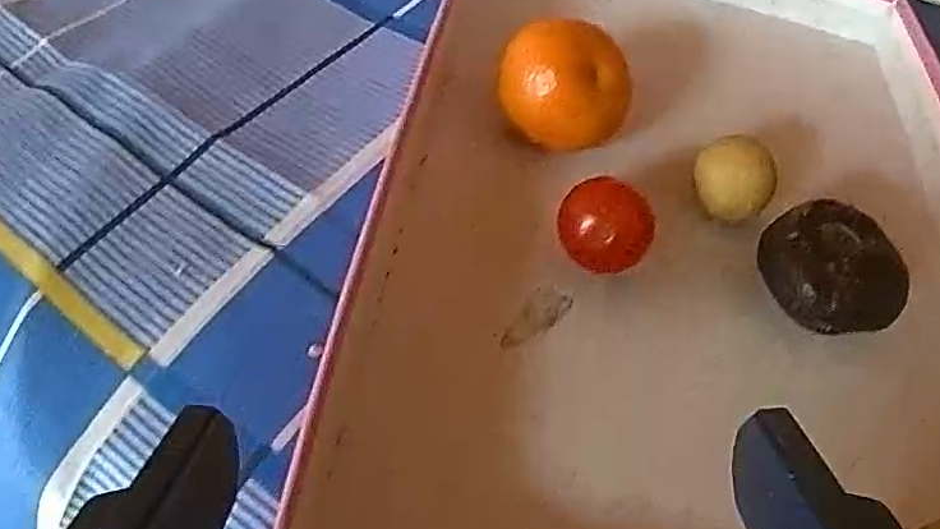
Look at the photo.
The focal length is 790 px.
> Which is nearer the left edge of the frame, the red tomato at (606, 219) or the dark wrinkled fruit at (833, 266)?
the red tomato
> Suppose the dark wrinkled fruit at (833, 266) is centered in the frame; which way should the camera turn to center the red tomato at (606, 219) instead, left or right?
left
> If you crop this photo a little at a time from the bottom edge, which of the tan fruit at (733, 173) or the dark wrinkled fruit at (833, 266) gets cut off first?
the dark wrinkled fruit
> To shove the tan fruit at (733, 173) toward the middle of the image, which side of it do you press on, left or right?
right
